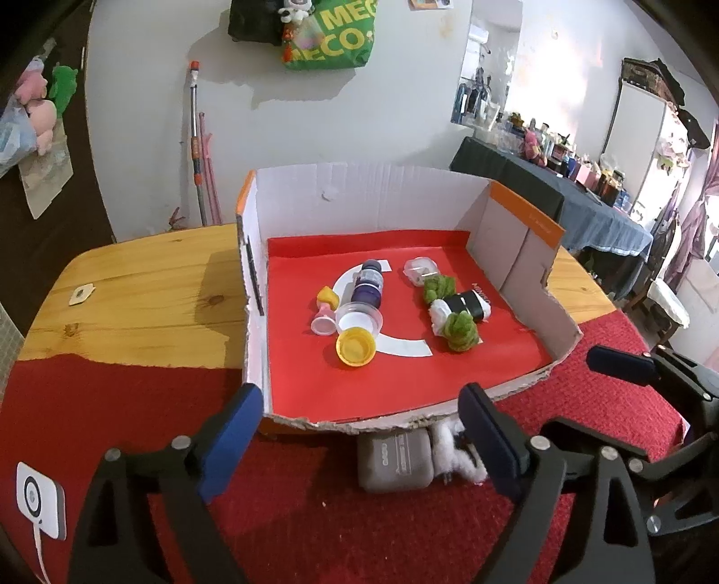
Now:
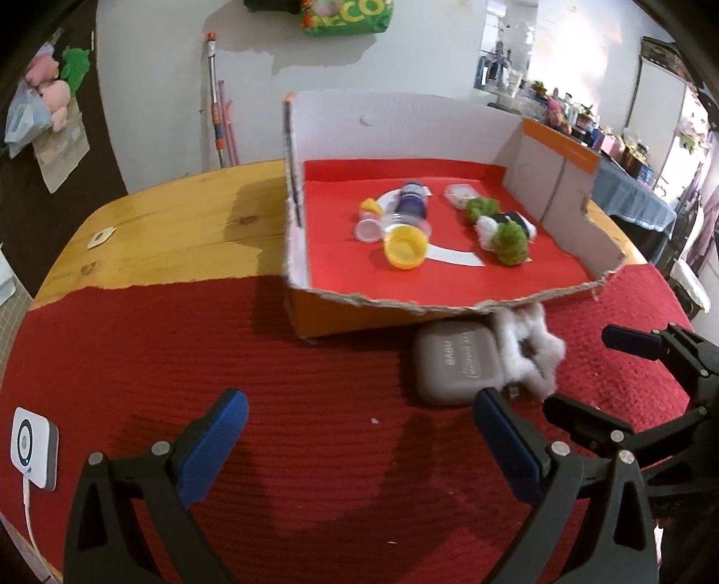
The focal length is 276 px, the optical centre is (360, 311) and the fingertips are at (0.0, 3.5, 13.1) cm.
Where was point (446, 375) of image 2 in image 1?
[382, 474]
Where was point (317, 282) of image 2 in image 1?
[274, 387]
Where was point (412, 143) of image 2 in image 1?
[375, 215]
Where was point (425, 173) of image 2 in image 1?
[387, 245]
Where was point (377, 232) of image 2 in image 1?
[331, 327]
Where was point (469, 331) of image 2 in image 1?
[405, 433]
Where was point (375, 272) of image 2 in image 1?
[328, 370]
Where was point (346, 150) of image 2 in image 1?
[308, 226]
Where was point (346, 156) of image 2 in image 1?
[308, 232]
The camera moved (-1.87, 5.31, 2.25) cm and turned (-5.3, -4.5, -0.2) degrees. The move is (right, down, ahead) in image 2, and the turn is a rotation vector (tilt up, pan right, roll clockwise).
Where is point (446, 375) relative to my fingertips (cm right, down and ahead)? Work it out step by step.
Match in image 1: (382, 474)
Lens distortion: too large to triangulate
Depth ≈ 13.1 cm
Right of the camera ≈ 4.3 cm
Down from the camera ≈ 3.2 cm
Offset = (right, down, depth) - fingertips = (4.3, 3.2, 13.1) - (0.0, 3.5, 13.1) = (4.3, -0.3, 0.0) cm
If I closed now, would that point be between the fingertips? maybe
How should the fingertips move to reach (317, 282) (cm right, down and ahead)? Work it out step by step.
Match in image 1: (274, 387)
Lens distortion: small
Corrected for the turn = (274, 387) rotated by (5.3, 4.5, 0.2) degrees = (299, 359)
Shift in y = 359 - 282 = 77 px
Pixels from centre = 359 - 311 = 48 px
Depth = (focal length × move down - pixels from centre × move ahead) / shift = (276 × 5.31 - 48 × 2.25) / 77 = (1465.56 - 108) / 77 = 1357.56 / 77 = 17.6 cm
Right of the camera = (x - centre x) × depth / focal length = (317 - 360) × 17.6 / 276 = -2.7 cm
Down from the camera = (y - centre y) × depth / focal length = (282 - 311) × 17.6 / 276 = -1.8 cm
Offset = (right, down, depth) - fingertips = (-2.7, -1.8, 17.6) - (0.0, 3.5, 13.1) = (-2.7, -5.3, 4.5) cm
If I closed now, would that point be between the fingertips? no
